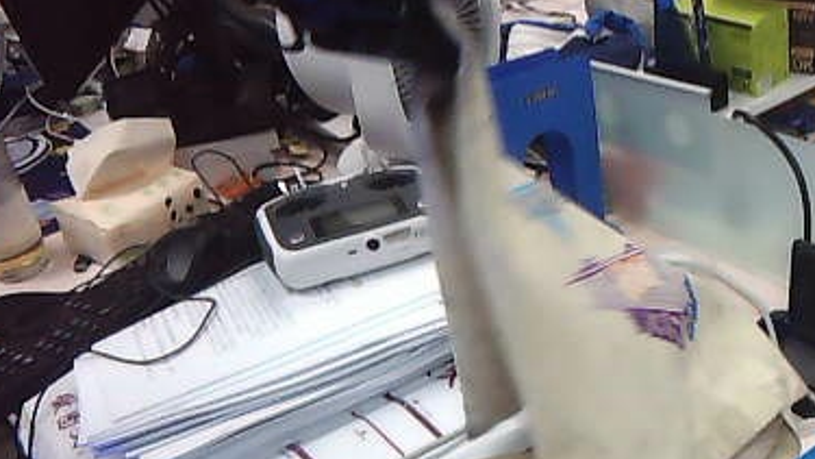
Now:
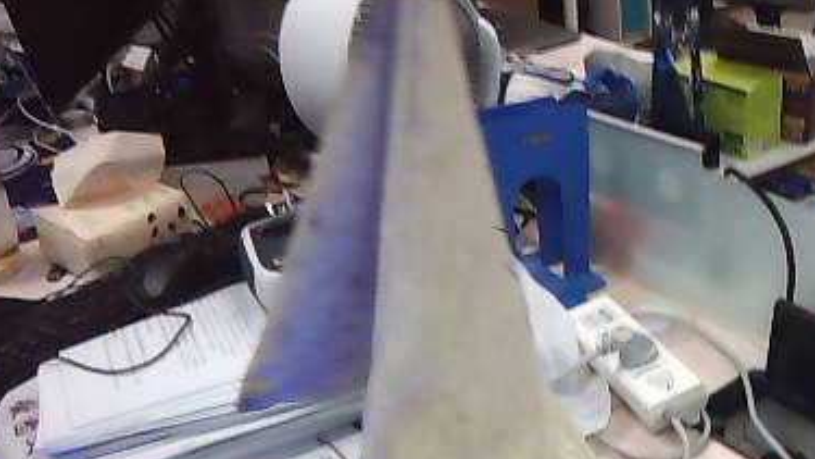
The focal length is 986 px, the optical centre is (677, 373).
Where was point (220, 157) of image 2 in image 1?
[230, 134]
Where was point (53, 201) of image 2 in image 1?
[70, 192]
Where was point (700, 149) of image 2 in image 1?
[707, 92]
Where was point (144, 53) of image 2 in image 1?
[145, 33]
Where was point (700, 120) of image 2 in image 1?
[706, 59]
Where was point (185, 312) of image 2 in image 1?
[210, 296]
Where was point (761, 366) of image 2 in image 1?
[783, 307]
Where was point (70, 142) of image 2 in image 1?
[82, 130]
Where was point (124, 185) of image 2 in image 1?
[139, 172]
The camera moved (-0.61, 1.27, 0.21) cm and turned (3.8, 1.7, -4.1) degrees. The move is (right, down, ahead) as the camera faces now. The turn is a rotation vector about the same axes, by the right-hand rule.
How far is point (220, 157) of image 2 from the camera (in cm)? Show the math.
In image 1: (230, 134)
Lens distortion: small
With the camera's turn undone = (230, 134) rotated by (-3.8, -1.7, 4.1) degrees = (217, 167)
Shift in y = 167 - 157 = 10 px
Pixels from centre = 167 - 373 = -206 px
Depth = (focal length * move down - pixels from centre * move ahead) / shift = (986 * 1.27 - (-206) * 0.21) / 10 = (1252.22 - (-43.26)) / 10 = 1295.48 / 10 = 129.5 cm
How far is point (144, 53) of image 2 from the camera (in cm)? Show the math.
In image 1: (145, 33)
Lens distortion: small
With the camera's turn undone = (145, 33) rotated by (-3.8, -1.7, 4.1) degrees = (142, 62)
Shift in y = 62 - 53 = 9 px, too small to triangulate
Depth by eye ~ 143.4 cm
